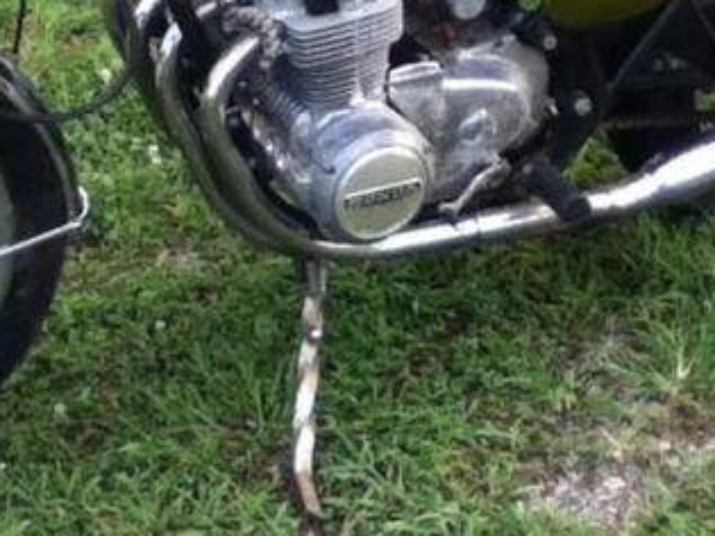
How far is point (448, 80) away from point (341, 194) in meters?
0.32

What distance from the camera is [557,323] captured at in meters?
3.57

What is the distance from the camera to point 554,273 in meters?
3.68

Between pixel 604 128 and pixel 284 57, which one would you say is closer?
pixel 284 57

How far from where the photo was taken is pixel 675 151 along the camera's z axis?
11.3ft

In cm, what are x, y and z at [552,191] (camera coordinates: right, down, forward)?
(35, -14, 333)

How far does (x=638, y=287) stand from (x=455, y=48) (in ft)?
2.40

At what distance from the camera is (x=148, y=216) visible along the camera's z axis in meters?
3.88

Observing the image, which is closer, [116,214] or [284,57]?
[284,57]

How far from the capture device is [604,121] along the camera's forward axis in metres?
3.50

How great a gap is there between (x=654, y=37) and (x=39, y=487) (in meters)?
1.36

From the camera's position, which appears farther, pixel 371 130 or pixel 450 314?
pixel 450 314

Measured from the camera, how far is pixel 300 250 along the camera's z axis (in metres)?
3.19

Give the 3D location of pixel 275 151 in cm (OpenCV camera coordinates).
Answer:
(-14, -20, 309)

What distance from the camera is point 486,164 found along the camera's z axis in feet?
10.9

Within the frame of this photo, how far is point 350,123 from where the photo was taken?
9.87 ft

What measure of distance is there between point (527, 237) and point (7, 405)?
100 centimetres

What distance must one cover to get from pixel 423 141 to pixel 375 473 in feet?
1.91

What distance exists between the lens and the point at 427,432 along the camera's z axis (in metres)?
3.31

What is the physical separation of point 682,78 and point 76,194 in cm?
117

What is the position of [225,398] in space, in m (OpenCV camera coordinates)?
(-0.24, 0.24, 3.38)
